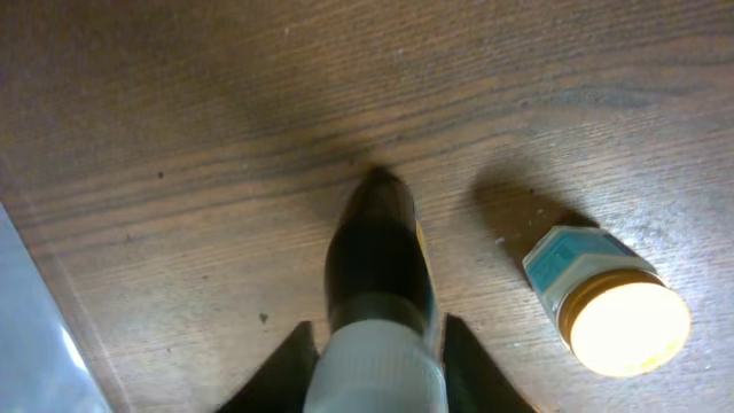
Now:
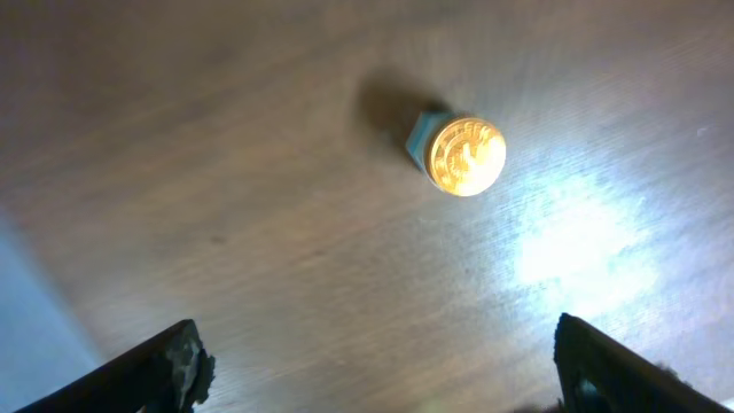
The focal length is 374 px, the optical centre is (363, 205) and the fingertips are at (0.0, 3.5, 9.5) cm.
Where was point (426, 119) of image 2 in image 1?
[561, 237]
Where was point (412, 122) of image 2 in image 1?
[538, 234]
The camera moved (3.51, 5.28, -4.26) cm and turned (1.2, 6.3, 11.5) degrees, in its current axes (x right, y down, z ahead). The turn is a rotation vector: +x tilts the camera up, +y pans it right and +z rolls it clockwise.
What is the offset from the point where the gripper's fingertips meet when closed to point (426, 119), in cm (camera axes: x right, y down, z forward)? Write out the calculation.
Same point in image 1: (561, 237)
Lens distortion: small
Without the rotation = (561, 237) rotated by (-1.2, -6.3, -11.5) degrees = (514, 209)
Parallax in y = 209 − 119 = 90 px
Pixels from centre = 209 − 205 = 4 px
Depth = (focal length × move down − pixels from centre × move ahead) / parallax = (374 × 5.28 − 4 × (-4.26)) / 90 = (1974.72 − (-17.04)) / 90 = 1991.76 / 90 = 22.1 cm
Right of the camera = (x − centre x) × depth / focal length = (426 − 363) × 22.1 / 374 = 3.7 cm
Down from the camera = (y − centre y) × depth / focal length = (119 − 205) × 22.1 / 374 = -5.1 cm
From the fingertips = (right, down, depth) − fingertips = (3.7, -5.1, 22.1) − (0.0, 3.5, 9.5) = (3.7, -8.6, 12.6) cm
Is that point where the fingertips would close? no
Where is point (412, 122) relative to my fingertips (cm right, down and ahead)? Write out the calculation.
Same point in image 1: (538, 234)
Lens distortion: small
Without the rotation = (538, 234) rotated by (-1.2, -6.3, -11.5) degrees = (493, 210)
Parallax in y = 210 − 122 = 88 px
Pixels from centre = 210 − 205 = 5 px
Depth = (focal length × move down − pixels from centre × move ahead) / parallax = (374 × 5.28 − 5 × (-4.26)) / 88 = (1974.72 − (-21.3)) / 88 = 1996.02 / 88 = 22.7 cm
Right of the camera = (x − centre x) × depth / focal length = (412 − 363) × 22.7 / 374 = 3.0 cm
Down from the camera = (y − centre y) × depth / focal length = (122 − 205) × 22.7 / 374 = -5.0 cm
From the fingertips = (right, down, depth) − fingertips = (3.0, -5.0, 22.7) − (0.0, 3.5, 9.5) = (3.0, -8.5, 13.2) cm
Is that point where the fingertips would close? no
